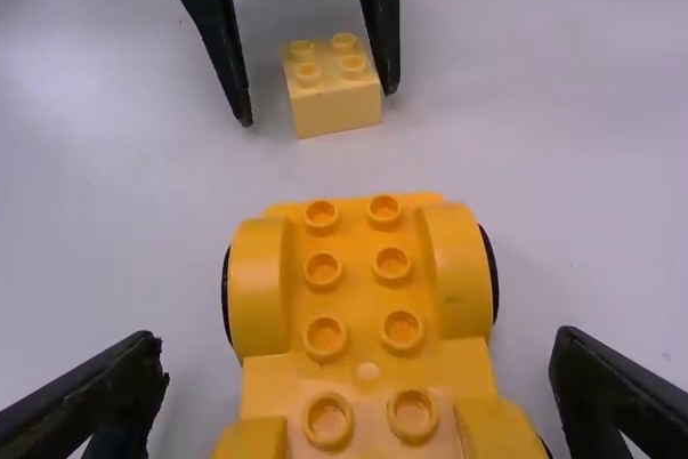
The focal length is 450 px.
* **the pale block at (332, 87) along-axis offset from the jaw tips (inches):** 3.3
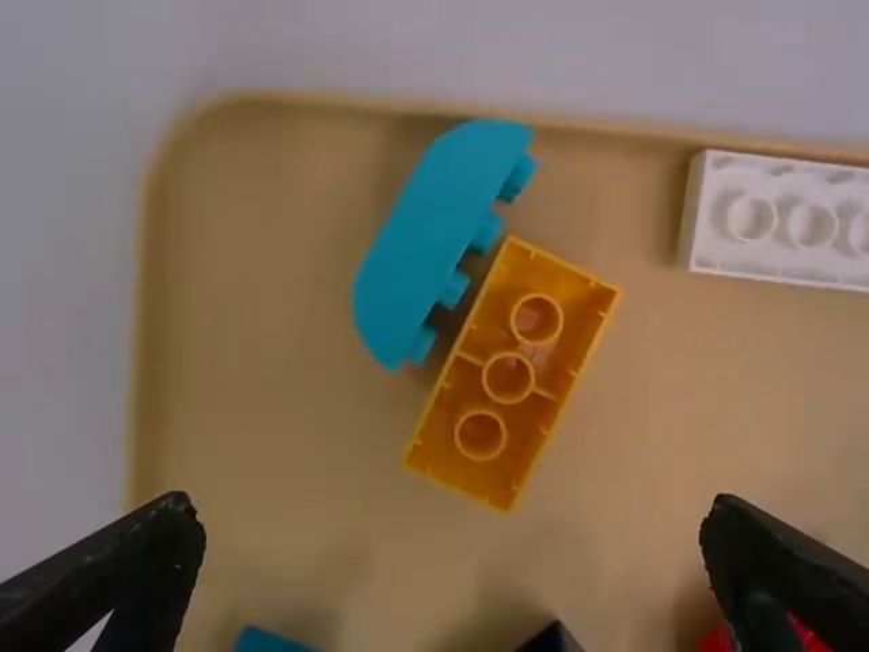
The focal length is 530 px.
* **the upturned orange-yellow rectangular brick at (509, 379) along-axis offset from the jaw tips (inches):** 1.9
